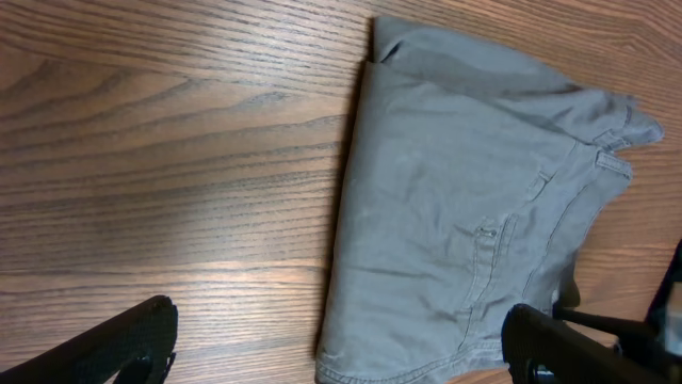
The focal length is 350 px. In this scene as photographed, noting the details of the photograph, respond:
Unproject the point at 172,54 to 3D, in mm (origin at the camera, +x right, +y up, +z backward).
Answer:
(-93, 75, -187)

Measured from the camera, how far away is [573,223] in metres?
0.344

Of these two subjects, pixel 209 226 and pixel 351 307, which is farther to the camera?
pixel 351 307

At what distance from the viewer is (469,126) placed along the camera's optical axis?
257 mm

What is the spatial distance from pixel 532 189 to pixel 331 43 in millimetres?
215

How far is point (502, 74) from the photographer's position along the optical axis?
0.263 metres

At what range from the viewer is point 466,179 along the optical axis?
272mm

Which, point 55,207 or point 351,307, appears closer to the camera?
point 55,207

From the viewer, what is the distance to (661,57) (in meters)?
0.317

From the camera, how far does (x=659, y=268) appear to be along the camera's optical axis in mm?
460

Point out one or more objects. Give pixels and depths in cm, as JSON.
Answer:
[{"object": "shorts", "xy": [459, 203], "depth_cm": 27.9}]

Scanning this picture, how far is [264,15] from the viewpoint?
196 mm

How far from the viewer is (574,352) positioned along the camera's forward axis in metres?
0.068

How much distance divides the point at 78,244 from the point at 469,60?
0.285 m

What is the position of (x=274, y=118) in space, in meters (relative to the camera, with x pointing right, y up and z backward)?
(-0.043, 0.047, -0.218)

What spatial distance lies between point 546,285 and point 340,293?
230 millimetres

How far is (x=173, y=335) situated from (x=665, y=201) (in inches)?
20.98

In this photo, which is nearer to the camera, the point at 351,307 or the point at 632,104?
the point at 351,307
